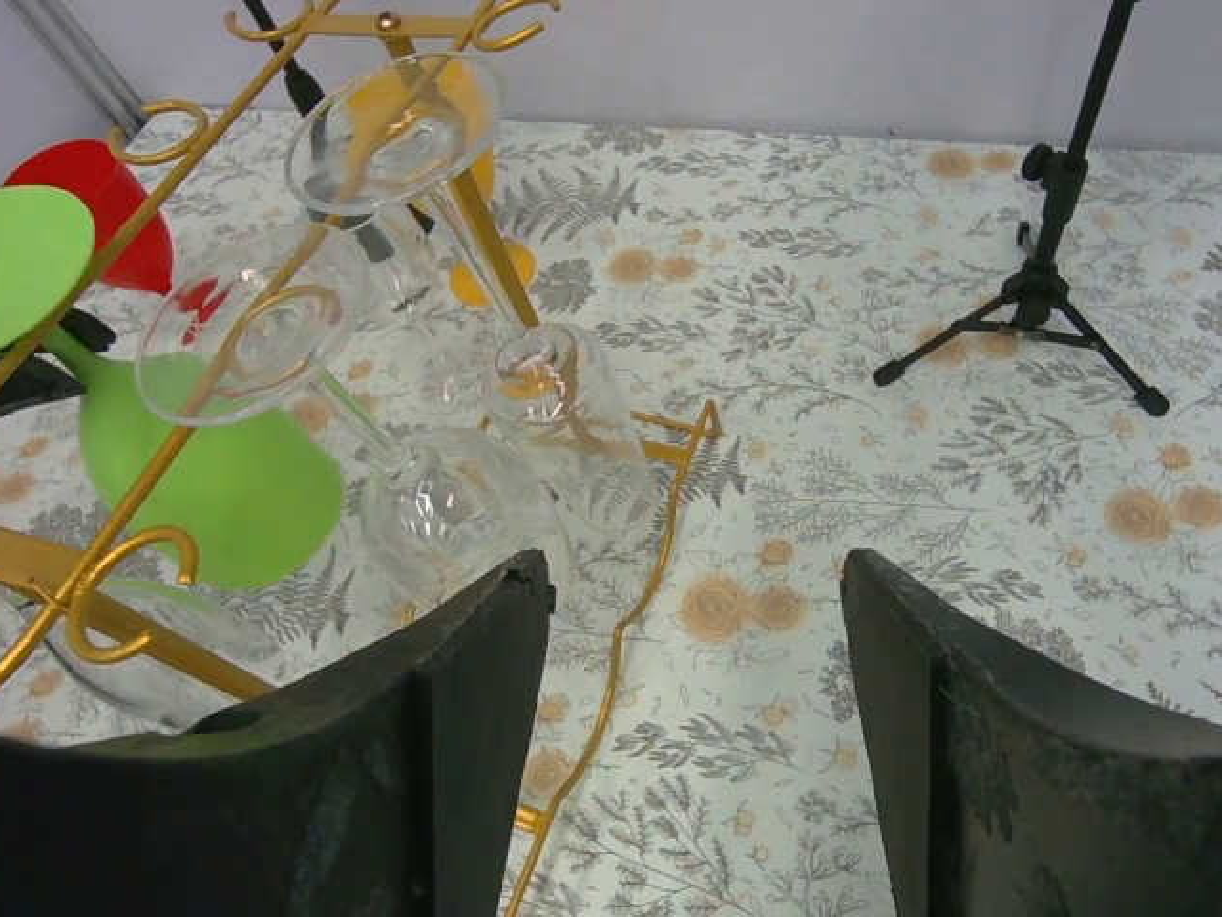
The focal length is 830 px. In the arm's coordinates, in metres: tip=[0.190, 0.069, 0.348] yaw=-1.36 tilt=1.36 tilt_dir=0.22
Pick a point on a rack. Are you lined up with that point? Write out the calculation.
Rack: pixel (35, 554)
Spot straight below the gripper: (752, 795)
Offset right in the image ≈ -0.169 m
Offset up in the image ≈ 0.024 m
Image right, in the arm's axes = (cos(yaw), sin(yaw)) = (cos(-1.36), sin(-1.36)) = (0.209, -0.978)
Image up, in the arm's axes = (-sin(yaw), cos(yaw)) = (0.978, 0.209)
Move = offset right × image right + offset up × image up = -0.169 × (0.209, -0.978) + 0.024 × (0.978, 0.209) = (-0.012, 0.170) m
New position = tip + move = (0.190, 0.069) + (-0.012, 0.170) = (0.178, 0.239) m
Distance to move = √((-0.012)² + 0.170²) = 0.170 m
Lined up (within 0.02 m)? 0.170 ≥ 0.02, so no
